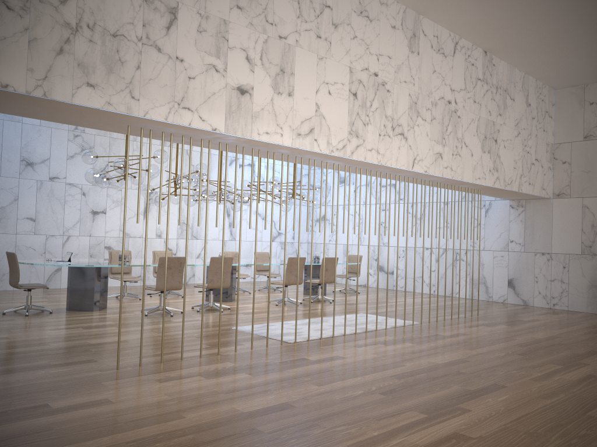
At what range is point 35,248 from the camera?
11.8m

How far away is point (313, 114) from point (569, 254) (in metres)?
7.87

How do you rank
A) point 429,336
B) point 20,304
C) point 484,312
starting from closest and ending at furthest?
point 429,336 < point 20,304 < point 484,312

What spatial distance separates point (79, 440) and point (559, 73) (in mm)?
11001

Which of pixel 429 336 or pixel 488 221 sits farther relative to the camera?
pixel 488 221

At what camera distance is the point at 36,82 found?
4.38m

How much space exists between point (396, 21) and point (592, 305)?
7.56m

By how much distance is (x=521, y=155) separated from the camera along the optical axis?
35.0 feet

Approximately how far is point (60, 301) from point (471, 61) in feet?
29.1

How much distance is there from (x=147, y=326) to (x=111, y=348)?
4.91ft

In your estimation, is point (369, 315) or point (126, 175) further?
point (369, 315)

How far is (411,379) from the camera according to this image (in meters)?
5.19

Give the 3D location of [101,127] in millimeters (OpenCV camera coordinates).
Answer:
(-2147, -1043, 5624)

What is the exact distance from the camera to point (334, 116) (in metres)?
6.87

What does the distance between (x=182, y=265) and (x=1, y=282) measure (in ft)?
17.0

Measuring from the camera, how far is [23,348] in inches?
233

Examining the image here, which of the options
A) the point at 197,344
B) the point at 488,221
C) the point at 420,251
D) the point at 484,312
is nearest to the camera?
the point at 197,344

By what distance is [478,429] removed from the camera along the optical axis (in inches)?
151

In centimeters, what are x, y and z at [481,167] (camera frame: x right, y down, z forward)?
(339, -104, 956)

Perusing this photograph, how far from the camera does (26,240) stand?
38.3ft

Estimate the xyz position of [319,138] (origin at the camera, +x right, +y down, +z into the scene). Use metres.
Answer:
(0.27, -1.09, 6.67)

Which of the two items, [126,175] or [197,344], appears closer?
[126,175]

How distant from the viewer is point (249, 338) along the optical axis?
6978mm
